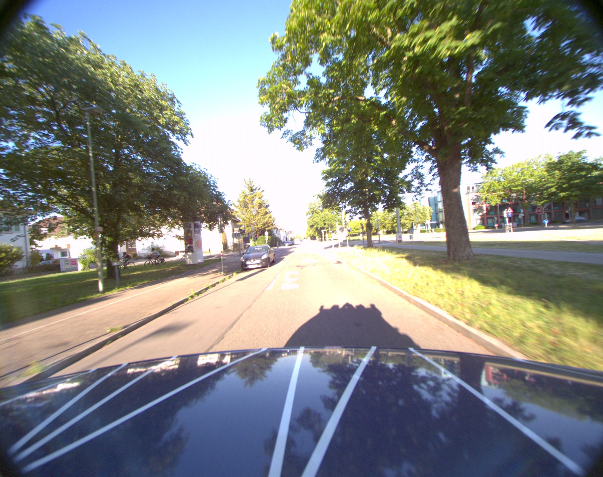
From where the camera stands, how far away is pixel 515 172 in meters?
51.8

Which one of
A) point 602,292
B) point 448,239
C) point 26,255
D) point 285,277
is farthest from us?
point 26,255

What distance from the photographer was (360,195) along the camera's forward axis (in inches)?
658

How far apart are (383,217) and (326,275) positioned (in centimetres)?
7067

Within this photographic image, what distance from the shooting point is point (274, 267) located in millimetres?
13930

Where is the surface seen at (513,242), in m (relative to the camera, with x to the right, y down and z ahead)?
(14.60, 0.10, 14.65)

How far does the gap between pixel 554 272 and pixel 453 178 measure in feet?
12.2

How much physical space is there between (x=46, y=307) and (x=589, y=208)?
95.9m

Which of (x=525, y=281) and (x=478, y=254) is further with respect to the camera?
(x=478, y=254)

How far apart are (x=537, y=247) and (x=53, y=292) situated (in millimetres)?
24823

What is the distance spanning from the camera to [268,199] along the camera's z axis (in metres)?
49.7

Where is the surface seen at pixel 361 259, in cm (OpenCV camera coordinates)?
(336, 104, 1213)

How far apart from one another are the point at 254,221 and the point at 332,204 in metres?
28.7

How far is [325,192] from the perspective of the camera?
1977 centimetres

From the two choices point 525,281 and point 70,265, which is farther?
point 70,265

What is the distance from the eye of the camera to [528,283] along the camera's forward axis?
4.91 metres

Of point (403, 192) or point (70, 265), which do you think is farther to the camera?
point (70, 265)

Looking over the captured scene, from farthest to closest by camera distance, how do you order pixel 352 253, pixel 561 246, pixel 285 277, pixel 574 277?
pixel 352 253 → pixel 561 246 → pixel 285 277 → pixel 574 277

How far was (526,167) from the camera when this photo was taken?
49.4m

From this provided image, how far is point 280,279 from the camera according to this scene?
9424 mm

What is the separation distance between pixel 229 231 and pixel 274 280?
43.2m

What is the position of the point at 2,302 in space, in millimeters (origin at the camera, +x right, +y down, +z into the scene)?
(-12669, 2609, 8948)

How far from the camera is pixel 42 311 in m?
6.27
